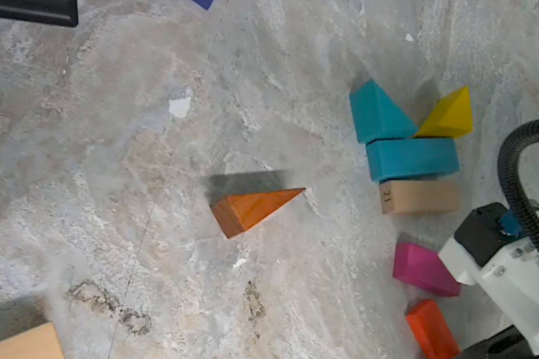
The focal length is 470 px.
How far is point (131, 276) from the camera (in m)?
0.298
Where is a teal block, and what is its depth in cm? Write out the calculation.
Pixel: (378, 118)
Edges: (350, 94), (393, 138)
Apparent span = sqrt((393 - 350)^2 + (138 - 94)^2) = 62 px
Real span ≈ 4.8 cm
Distance from the camera = focal length * real span / apparent span = 470 * 4.8 / 62 = 36.4 cm
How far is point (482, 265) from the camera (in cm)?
32.5
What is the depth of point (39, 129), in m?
0.289
